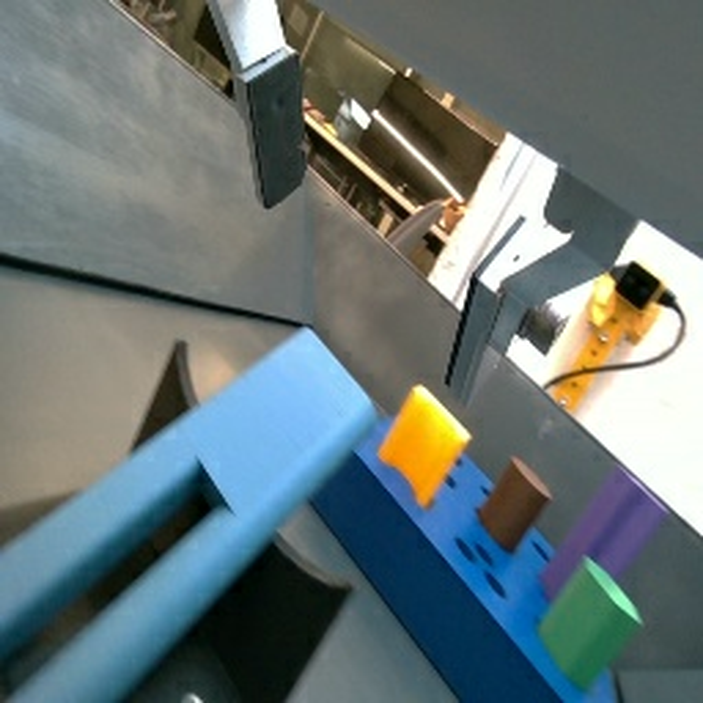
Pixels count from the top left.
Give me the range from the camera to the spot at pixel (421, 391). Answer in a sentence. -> In camera coordinates, the spot at pixel (421, 391) has a depth of 33.3 cm.
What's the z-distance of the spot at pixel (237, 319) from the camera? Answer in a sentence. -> The depth of the spot at pixel (237, 319) is 50.0 cm.
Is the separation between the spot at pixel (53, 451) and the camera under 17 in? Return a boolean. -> true
